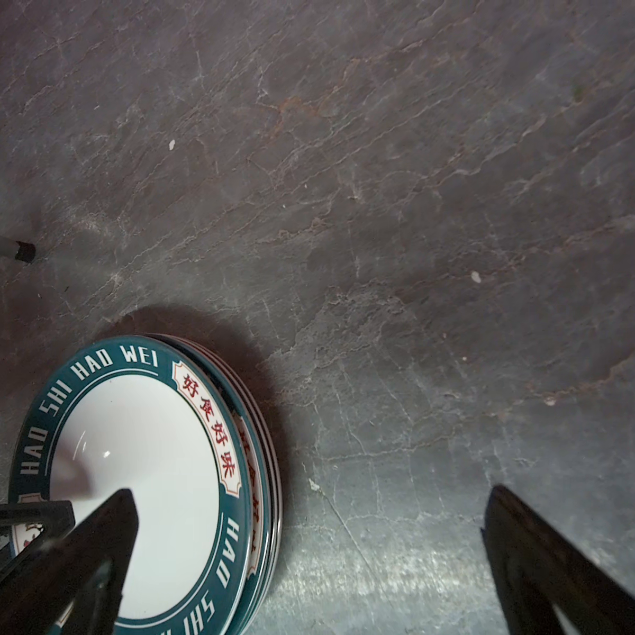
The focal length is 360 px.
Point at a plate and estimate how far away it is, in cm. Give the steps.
Pixel: (126, 422)
Edges: (56, 372), (238, 600)
Span in pixels = √((238 − 56)² + (600 − 372)²) = 292 px
Actual span ≈ 17.5 cm
Depth = focal length × actual span / span in pixels = 360 × 17.5 / 292 = 21.6 cm
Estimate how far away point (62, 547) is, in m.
0.073
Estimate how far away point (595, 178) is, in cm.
17.2
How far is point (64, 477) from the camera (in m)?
0.241
